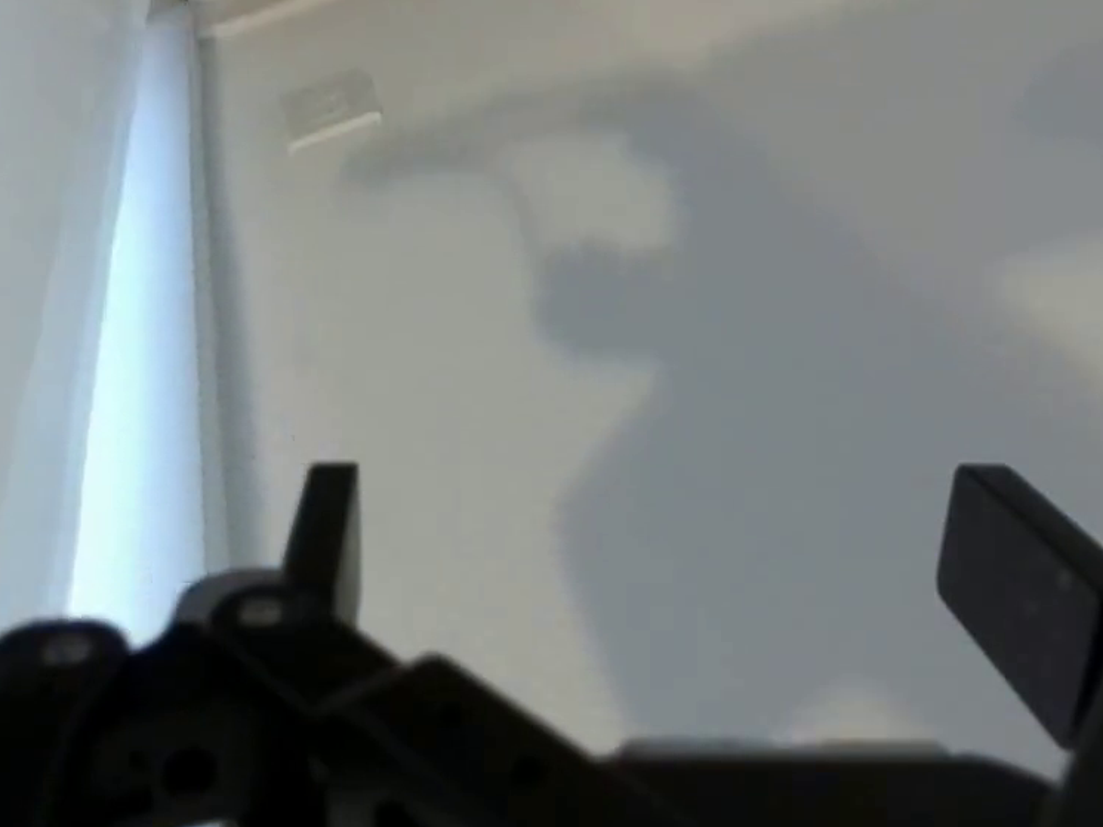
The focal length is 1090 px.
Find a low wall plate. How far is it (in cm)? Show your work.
Location: (330, 110)
Endpoints: (286, 121), (375, 93)
Span in pixels = √((375 − 286)² + (121 − 93)²) = 93 px
True span ≈ 6.6 cm
Distance from the camera = focal length × true span / span in pixels = 1090 × 6.6 / 93 = 77.4 cm
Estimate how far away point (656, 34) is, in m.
0.697
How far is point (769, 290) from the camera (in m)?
0.454
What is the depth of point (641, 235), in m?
0.516
